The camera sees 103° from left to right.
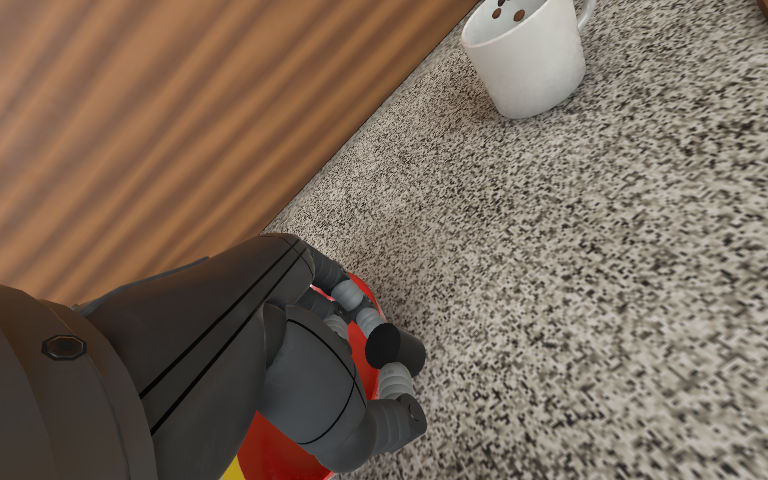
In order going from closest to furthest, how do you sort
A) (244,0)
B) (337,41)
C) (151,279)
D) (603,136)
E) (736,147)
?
(151,279) → (736,147) → (603,136) → (244,0) → (337,41)

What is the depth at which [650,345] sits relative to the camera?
6.66 inches

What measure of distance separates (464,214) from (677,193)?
15.1cm

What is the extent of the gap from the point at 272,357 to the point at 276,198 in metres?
0.551

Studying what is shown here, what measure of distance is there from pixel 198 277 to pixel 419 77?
536 millimetres

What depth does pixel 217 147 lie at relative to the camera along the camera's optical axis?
49.9cm

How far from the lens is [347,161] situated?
1.719 feet

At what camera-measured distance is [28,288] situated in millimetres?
515

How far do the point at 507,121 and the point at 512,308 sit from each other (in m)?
0.208

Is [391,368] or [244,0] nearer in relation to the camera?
[391,368]

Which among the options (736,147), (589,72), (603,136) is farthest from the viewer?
(589,72)

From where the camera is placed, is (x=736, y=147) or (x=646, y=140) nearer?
(x=736, y=147)

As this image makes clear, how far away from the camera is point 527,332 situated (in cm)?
21.2

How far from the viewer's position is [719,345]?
0.153 meters

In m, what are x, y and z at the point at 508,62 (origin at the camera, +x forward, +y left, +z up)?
(0.265, -0.108, 0.153)

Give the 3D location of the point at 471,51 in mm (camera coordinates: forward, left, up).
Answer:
(276, -79, 170)

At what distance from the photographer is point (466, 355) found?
23.0cm

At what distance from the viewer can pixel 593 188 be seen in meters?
0.233

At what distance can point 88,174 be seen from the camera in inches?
18.04

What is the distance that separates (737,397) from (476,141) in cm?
27.9

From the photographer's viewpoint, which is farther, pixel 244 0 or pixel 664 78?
pixel 244 0

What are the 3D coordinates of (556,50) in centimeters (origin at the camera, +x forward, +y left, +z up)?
(25.7, -14.5, 15.9)

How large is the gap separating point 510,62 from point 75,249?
688 mm
